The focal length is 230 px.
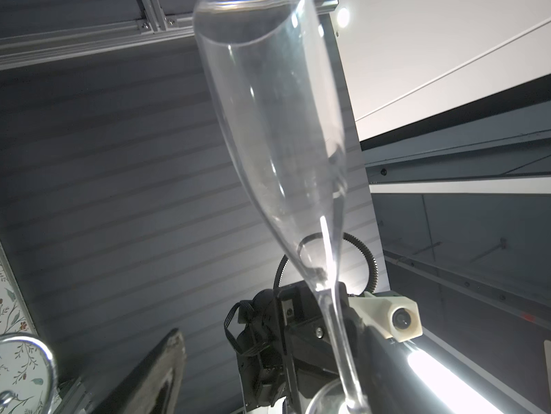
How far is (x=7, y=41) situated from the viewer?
19.18 inches

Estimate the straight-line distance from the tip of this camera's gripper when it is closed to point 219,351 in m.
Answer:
0.69

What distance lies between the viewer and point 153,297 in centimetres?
61.5

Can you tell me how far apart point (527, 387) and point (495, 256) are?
3.198 feet

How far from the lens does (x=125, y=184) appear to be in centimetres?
58.2

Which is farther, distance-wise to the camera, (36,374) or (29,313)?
(29,313)

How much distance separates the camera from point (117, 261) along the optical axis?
589 millimetres

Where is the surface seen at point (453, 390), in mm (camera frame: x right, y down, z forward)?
(450, 434, 593)

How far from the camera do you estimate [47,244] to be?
0.55m

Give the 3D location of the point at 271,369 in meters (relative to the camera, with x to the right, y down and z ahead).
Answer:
(-0.005, 0.178, 0.270)

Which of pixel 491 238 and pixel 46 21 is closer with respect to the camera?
pixel 46 21

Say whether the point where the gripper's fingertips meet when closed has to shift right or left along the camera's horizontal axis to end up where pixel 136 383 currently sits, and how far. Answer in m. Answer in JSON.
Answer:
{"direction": "left", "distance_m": 0.037}

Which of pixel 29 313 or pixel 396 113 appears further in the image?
pixel 396 113

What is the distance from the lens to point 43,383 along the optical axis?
485mm

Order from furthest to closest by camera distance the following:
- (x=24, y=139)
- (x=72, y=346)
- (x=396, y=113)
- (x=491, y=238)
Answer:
(x=491, y=238) > (x=396, y=113) > (x=72, y=346) > (x=24, y=139)

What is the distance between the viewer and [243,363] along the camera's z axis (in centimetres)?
29.0

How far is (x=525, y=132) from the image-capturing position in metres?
1.58

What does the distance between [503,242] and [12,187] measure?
316.4 centimetres

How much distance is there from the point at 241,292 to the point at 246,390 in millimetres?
398

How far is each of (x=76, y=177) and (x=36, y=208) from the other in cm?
10.9

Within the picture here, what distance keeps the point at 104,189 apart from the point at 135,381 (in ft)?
2.12

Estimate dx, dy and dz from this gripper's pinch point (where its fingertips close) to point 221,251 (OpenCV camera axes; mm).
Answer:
(-150, 66, 557)

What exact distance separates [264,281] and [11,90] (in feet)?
2.47

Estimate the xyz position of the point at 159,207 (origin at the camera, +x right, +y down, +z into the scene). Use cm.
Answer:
(-30.5, 0.0, 60.5)

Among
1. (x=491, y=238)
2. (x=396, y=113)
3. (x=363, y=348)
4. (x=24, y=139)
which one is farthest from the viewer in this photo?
(x=491, y=238)

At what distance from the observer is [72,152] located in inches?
21.71

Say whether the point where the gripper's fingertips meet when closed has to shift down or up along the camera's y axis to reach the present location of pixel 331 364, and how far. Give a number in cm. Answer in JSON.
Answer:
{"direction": "down", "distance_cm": 5.4}
